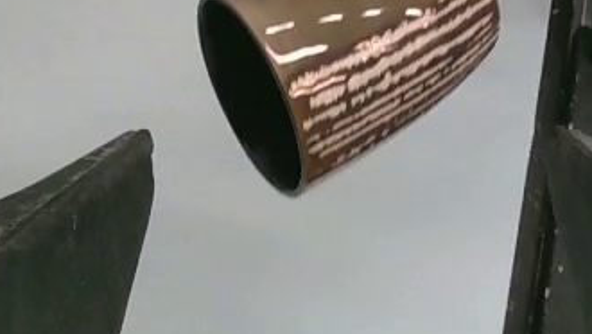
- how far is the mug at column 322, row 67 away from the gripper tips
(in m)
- Roughly 0.044 meters.
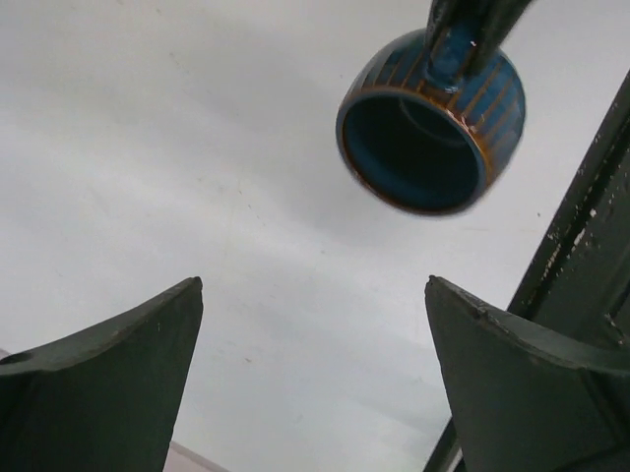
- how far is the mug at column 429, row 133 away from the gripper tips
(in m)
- Roughly 0.115 meters.
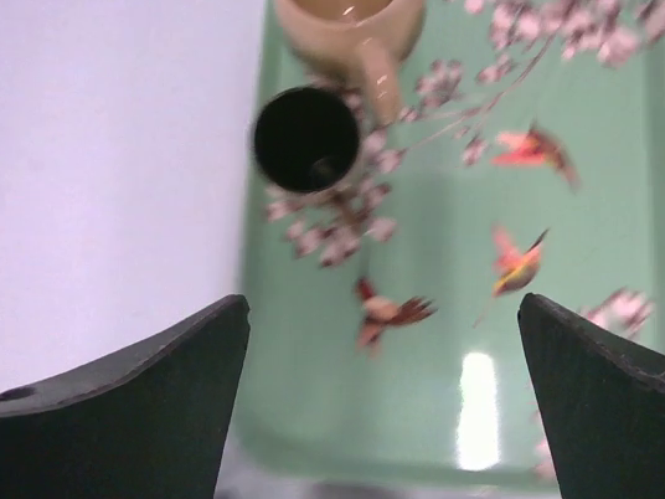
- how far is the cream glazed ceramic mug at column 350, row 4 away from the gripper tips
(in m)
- Roughly 0.274 meters.
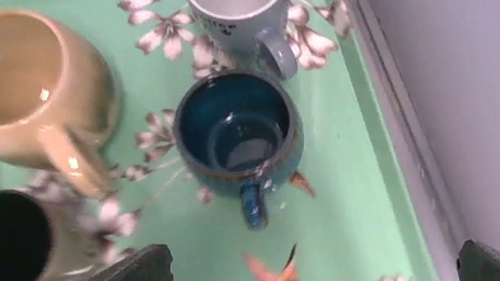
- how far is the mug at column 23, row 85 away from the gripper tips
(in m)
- Roughly 0.312 meters.
